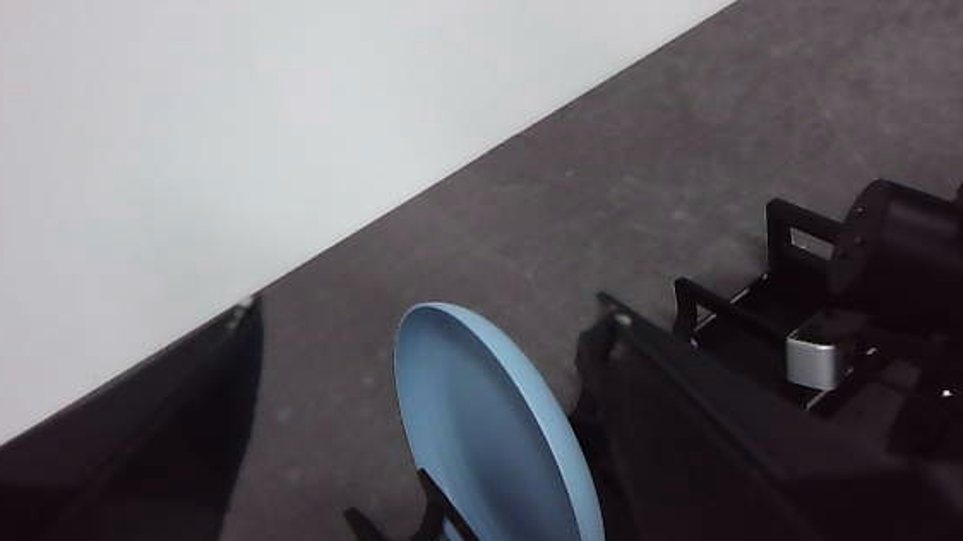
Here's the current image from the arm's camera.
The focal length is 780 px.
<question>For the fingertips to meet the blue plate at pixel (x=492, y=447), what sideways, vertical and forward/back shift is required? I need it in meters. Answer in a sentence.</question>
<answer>Head 0.041 m to the right, 0.267 m down and 0.283 m forward.</answer>
